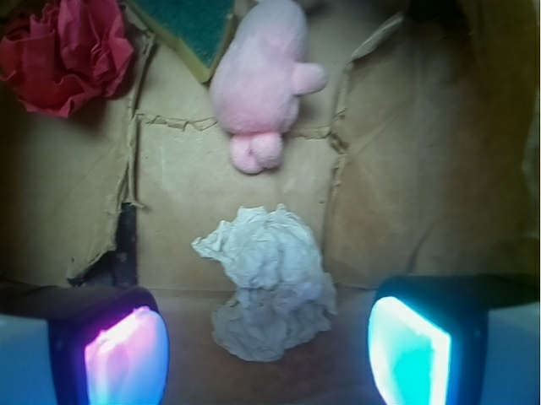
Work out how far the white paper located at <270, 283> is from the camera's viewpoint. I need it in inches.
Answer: 4.2 inches.
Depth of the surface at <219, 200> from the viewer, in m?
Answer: 0.150 metres.
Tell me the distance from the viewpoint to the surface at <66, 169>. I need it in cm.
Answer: 14.6 centimetres.
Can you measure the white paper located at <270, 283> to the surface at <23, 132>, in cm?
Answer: 15.6 centimetres.
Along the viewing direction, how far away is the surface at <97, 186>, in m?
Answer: 0.146 metres.
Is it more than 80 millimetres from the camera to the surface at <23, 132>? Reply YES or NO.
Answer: YES.
